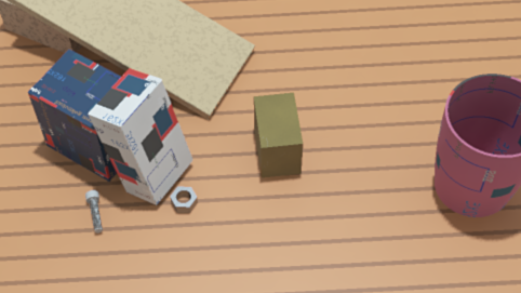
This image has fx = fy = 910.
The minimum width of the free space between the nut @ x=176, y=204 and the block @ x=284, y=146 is 0.049 meters.
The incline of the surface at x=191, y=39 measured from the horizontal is 16°.
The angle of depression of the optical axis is 55°.
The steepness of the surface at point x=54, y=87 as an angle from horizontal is 0°.
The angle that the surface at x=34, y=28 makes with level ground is 90°.
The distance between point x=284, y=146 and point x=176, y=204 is 0.083 meters.
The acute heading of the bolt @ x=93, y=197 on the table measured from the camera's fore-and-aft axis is 14°.
